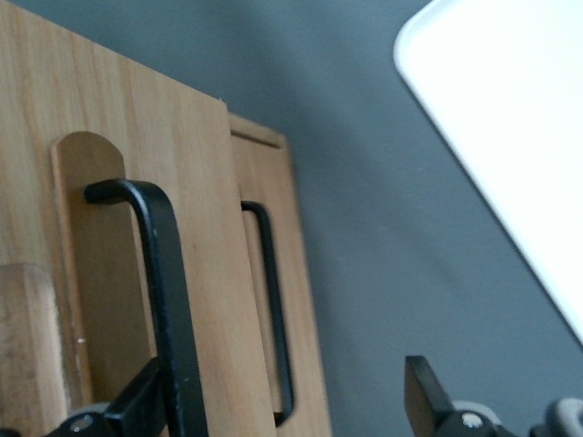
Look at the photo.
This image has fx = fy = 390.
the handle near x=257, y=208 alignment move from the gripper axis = Left: 1.2in; up: 2.0in.
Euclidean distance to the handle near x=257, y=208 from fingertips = 6.3in.
